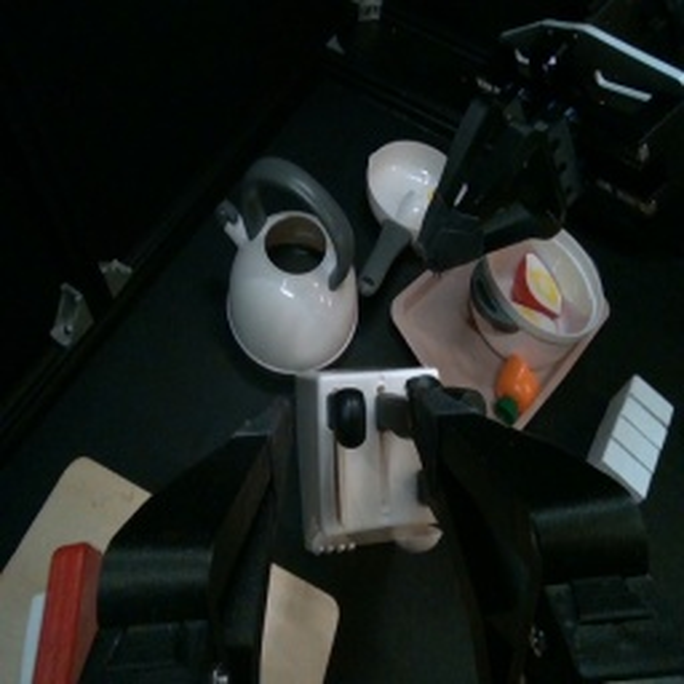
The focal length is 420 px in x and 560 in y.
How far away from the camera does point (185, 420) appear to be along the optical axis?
0.362 m

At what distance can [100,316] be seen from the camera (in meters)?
0.381

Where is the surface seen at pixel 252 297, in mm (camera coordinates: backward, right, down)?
(-367, -79, -31)

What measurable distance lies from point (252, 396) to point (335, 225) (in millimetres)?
138

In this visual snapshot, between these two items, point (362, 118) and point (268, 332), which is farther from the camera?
point (362, 118)

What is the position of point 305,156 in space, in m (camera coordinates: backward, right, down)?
(-0.553, -0.050, -0.187)

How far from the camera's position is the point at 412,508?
234 millimetres

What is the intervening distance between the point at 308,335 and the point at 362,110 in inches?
14.04

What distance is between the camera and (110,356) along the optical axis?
0.381 m

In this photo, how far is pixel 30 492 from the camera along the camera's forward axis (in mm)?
321

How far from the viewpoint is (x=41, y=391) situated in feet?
1.116

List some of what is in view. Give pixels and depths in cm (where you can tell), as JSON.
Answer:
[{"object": "bowl", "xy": [535, 281]}, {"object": "white kettle", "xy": [289, 281]}, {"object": "pink tray", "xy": [442, 321], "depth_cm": 44.7}]

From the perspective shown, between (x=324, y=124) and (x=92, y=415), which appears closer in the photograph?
(x=92, y=415)

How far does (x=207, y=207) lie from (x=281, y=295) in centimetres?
17.3

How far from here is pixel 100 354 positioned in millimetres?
381

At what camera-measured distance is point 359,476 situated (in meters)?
0.233

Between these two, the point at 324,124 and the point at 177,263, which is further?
the point at 324,124

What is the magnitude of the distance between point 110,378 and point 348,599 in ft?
0.823
